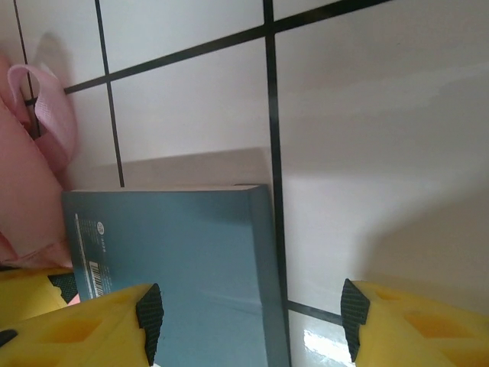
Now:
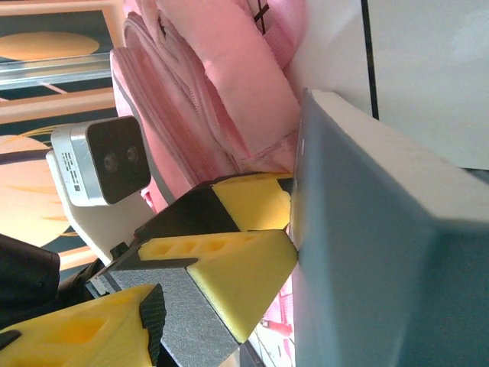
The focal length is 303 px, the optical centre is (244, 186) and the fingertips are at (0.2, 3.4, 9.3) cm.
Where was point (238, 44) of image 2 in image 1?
[6, 156]
